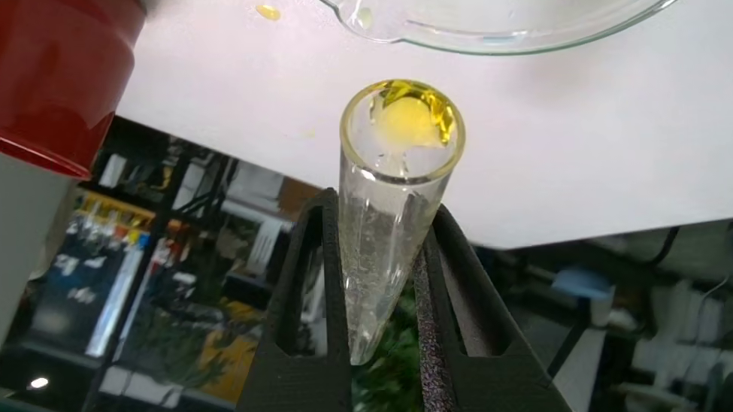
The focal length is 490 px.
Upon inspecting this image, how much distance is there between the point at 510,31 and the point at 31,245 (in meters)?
0.892

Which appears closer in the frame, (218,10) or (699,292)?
(218,10)

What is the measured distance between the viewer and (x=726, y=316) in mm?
2651

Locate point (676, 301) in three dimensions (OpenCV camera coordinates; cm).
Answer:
(172.0, 53.1, 277.4)

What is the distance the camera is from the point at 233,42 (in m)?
0.250

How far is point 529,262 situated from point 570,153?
1.806m

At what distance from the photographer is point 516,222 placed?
1.311ft

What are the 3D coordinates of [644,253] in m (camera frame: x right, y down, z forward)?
(1.167, 0.203, 2.104)

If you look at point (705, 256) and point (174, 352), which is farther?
point (174, 352)

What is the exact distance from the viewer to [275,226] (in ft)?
9.488

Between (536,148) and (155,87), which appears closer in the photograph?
(536,148)

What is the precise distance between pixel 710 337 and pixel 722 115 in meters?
3.084

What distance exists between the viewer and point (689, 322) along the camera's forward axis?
2.721 meters

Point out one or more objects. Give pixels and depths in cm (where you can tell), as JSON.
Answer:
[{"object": "small yellow drop", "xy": [267, 10], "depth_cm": 21.3}, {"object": "clear test tube", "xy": [395, 183]}]

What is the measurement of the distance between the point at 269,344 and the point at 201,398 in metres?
3.607

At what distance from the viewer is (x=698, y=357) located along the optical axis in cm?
265.3

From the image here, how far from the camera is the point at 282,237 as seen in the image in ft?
9.633

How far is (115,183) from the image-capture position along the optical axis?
6.620ft
